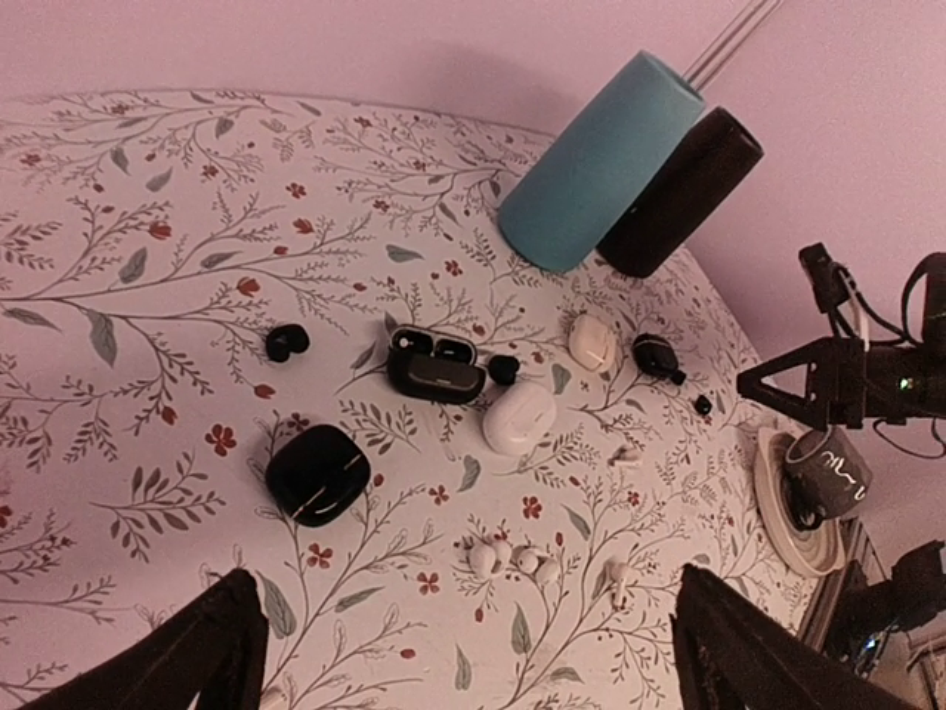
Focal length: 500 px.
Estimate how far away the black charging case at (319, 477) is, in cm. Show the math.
Real span: about 4.4 cm
Opposite edges: (286, 444), (348, 505)
Span in the image = sqrt((348 - 286)^2 + (505 - 444)^2) = 87 px
Distance from the camera = focal length * real span / span in the image = 500 * 4.4 / 87 = 25.3 cm
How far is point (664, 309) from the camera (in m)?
0.572
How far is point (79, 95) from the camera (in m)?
0.297
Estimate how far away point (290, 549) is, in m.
0.230
